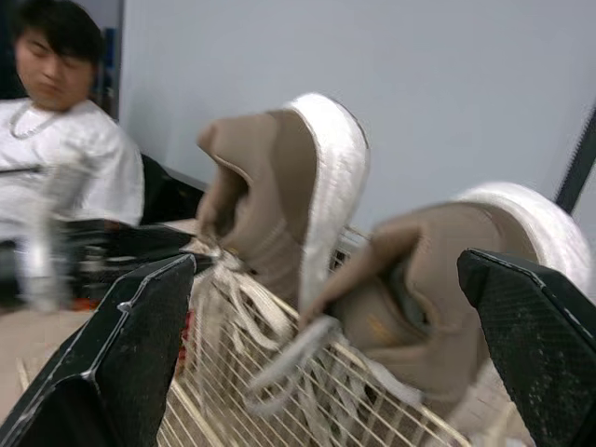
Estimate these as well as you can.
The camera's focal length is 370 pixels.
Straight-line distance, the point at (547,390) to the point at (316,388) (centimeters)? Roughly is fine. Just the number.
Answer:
19
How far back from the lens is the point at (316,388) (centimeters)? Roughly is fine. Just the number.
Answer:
24
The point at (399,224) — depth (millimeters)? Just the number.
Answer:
165
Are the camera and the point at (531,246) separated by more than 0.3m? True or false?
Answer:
false
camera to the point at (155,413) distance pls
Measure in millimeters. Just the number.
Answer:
74
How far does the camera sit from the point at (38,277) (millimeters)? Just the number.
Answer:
227
